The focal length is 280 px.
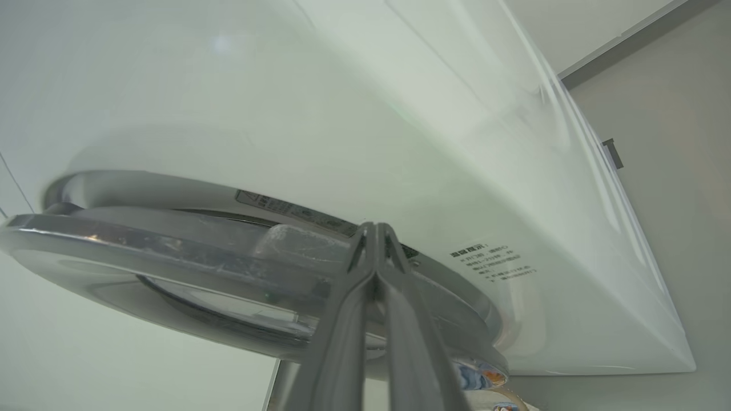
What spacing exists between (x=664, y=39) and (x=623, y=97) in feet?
0.543

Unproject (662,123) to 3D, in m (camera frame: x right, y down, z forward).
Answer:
(0.563, -0.150, 0.503)

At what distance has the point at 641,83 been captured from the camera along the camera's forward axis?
0.569 metres

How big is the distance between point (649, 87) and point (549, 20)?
253mm

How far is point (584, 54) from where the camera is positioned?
0.581 meters

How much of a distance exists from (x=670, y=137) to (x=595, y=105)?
0.180 metres

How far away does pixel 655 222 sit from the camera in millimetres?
440

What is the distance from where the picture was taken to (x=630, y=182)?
49.9 cm

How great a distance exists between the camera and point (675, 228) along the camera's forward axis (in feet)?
1.366

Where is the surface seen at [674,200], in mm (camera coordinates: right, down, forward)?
(508, -4, 435)

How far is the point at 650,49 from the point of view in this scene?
590mm

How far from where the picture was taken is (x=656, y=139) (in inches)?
19.63

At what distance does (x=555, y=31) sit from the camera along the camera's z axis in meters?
0.559

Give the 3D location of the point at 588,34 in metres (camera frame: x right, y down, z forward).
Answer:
(0.458, -0.342, 0.551)

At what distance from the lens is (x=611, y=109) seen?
1.944 feet
